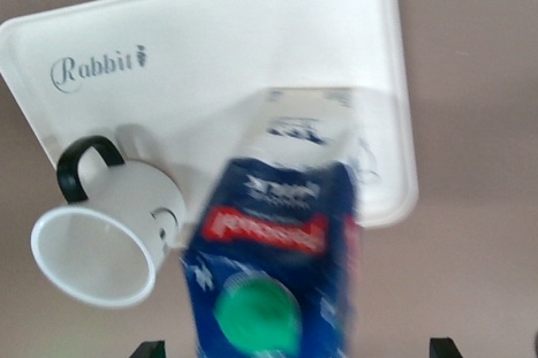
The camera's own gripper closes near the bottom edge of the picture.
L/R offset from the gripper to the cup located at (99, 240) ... Left by 17.3 centimeters
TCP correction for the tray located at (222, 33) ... Left by 6.4 centimeters, up by 14.9 centimeters
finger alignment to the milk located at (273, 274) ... Left by 1.1 centimeters, up by 2.1 centimeters
